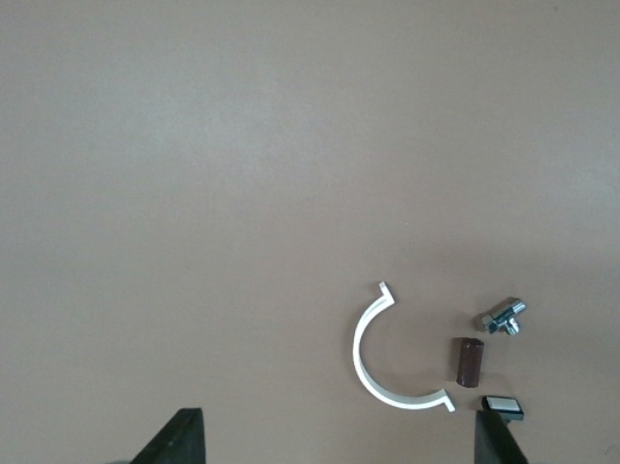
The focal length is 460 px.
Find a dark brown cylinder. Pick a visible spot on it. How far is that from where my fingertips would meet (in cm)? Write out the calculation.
Where the fingertips would meet: at (339, 436), depth ≈ 16.4 cm
Dark brown cylinder: at (472, 347), depth ≈ 60.8 cm
Forward = object depth − fingertip depth = 60.8 − 16.4 = 44.4 cm
Right of the fingertips ≈ 14.7 cm
Down from the fingertips ≈ 4.9 cm
Total distance = √(forward² + right² + down²) = √(44.4² + 14.7² + 4.9²) = 47.0 cm
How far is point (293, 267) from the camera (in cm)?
60.9
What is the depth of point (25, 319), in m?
0.616
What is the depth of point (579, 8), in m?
0.560
